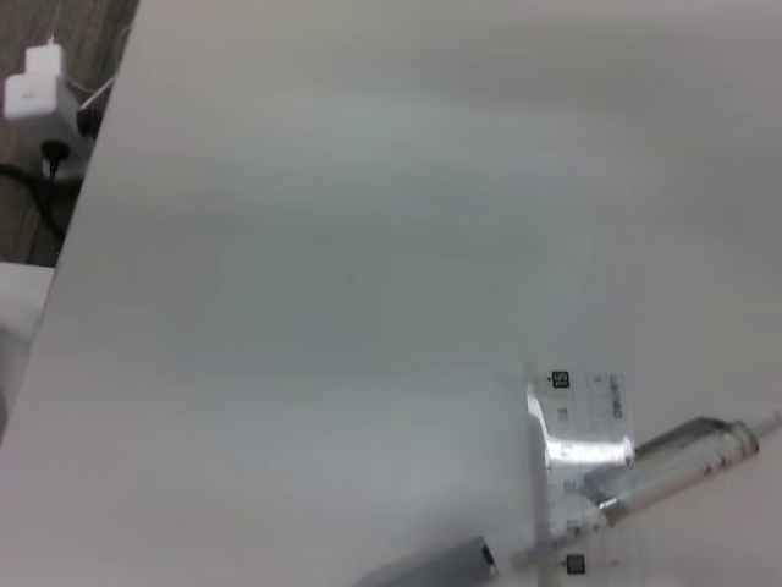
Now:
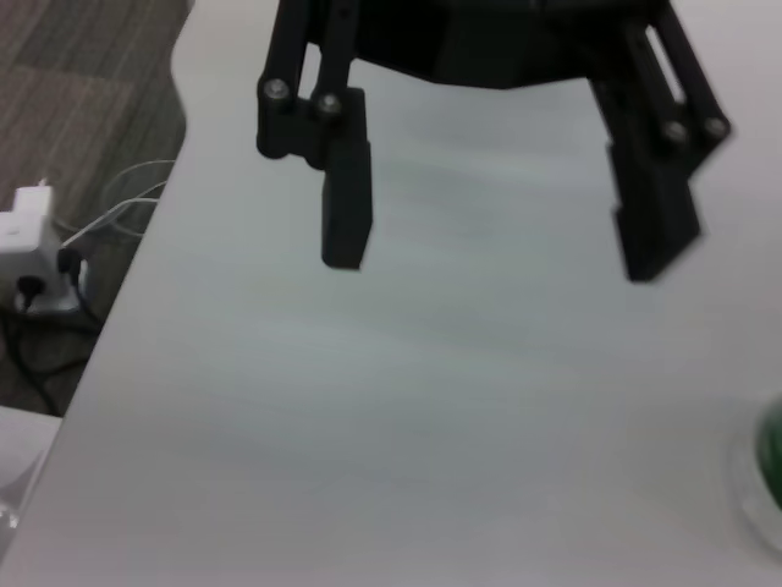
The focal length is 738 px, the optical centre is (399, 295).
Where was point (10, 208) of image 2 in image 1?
[22, 71]
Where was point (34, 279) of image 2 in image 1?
[57, 143]
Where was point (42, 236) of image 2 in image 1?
[58, 97]
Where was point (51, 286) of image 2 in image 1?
[75, 150]
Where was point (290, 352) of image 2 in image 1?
[311, 133]
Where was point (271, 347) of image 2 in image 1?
[291, 129]
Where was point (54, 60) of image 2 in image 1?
out of view
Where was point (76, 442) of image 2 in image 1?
[95, 235]
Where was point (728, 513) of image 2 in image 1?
out of view
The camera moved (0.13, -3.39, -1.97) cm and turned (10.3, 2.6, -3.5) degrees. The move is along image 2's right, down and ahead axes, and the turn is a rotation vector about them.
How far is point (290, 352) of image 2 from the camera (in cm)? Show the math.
In image 1: (311, 133)
Lens distortion: small
Without the rotation = (311, 133) rotated by (-10.3, -2.6, 3.5) degrees = (285, 262)
Shift in y = 262 - 352 = -90 px
Pixels from centre = 262 - 295 = -33 px
Depth = (focal length * move down - pixels from centre * move ahead) / shift = (738 * (-3.39) - (-33) * (-1.97)) / (-90) = (-2501.82 - 65.01) / (-90) = -2566.83 / (-90) = 28.5 cm
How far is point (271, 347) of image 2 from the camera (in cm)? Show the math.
In image 1: (291, 129)
Lens distortion: small
Without the rotation = (291, 129) rotated by (-10.3, -2.6, 3.5) degrees = (266, 256)
Shift in y = 256 - 347 = -91 px
Pixels from centre = 256 - 295 = -39 px
Depth = (focal length * move down - pixels from centre * move ahead) / shift = (738 * (-3.39) - (-39) * (-1.97)) / (-91) = (-2501.82 - 76.83) / (-91) = -2578.65 / (-91) = 28.3 cm
